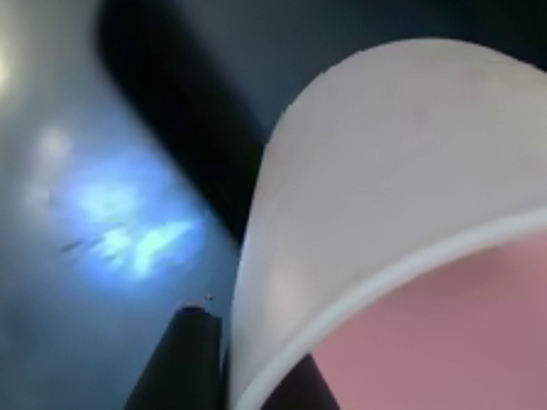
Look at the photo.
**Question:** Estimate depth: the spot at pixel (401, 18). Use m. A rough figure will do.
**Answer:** The camera is 0.22 meters from the spot at pixel (401, 18).

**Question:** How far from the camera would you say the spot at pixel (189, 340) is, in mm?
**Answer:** Estimated at 89 millimeters.

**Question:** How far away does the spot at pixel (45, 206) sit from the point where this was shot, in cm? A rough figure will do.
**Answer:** I'd say 23 centimeters.

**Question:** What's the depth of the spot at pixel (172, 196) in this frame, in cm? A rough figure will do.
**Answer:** Roughly 23 centimeters.

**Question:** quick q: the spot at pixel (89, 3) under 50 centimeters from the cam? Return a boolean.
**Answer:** true

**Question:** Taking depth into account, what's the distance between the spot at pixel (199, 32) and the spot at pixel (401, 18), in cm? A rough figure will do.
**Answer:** Around 6 centimeters, point to point.

